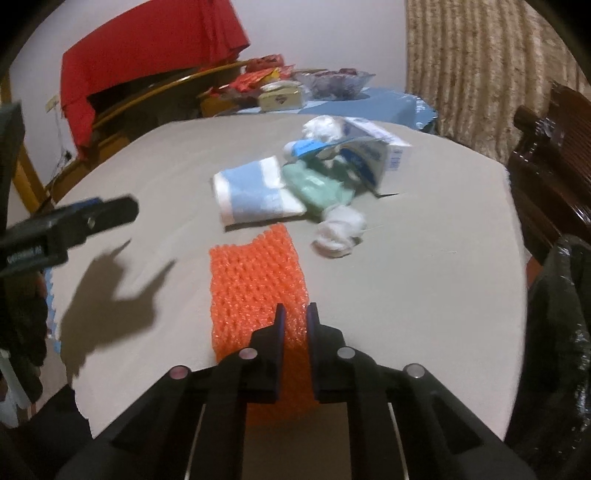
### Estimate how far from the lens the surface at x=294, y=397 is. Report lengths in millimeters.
102 millimeters.

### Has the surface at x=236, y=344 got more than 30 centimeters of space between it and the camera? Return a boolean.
False

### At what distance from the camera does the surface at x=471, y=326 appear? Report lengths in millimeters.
116 millimeters.

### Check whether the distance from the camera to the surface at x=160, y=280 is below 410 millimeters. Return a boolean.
True

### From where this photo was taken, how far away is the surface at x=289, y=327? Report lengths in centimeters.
12.4 centimeters.

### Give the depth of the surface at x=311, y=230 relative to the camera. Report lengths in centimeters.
19.6 centimeters.

